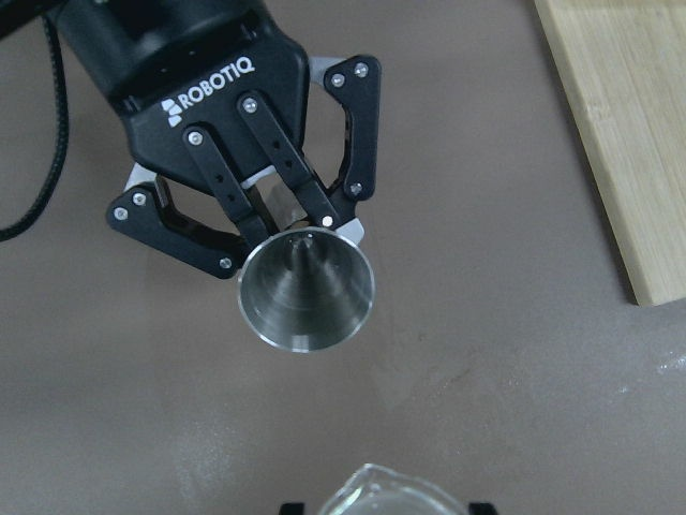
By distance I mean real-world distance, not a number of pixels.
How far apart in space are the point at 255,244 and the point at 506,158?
249 mm

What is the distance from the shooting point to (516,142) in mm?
375

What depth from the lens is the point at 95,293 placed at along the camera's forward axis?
365 mm

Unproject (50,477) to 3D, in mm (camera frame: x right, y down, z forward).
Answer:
(-208, 158, 350)

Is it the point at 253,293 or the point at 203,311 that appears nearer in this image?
the point at 253,293

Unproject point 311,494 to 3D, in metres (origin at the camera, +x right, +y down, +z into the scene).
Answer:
(-0.023, 0.167, 0.347)

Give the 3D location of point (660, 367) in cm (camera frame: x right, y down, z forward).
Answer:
(22.7, 8.0, 35.5)

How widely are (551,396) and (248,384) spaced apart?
21.7cm

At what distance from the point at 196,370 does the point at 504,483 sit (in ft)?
0.76

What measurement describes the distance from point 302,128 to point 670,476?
35.7 cm

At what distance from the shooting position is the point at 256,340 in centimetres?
36.0

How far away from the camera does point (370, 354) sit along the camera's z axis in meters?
0.36

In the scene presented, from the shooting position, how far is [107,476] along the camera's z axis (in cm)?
35.0

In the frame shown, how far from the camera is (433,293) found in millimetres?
363

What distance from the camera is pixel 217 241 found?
20.9 centimetres

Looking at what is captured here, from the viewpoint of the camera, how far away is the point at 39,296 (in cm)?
36.5

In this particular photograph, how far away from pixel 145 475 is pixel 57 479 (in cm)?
6.3

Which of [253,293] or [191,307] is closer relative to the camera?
[253,293]

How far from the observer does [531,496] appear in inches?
13.61

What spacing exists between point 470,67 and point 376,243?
15.5cm

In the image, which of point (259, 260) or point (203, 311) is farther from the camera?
point (203, 311)
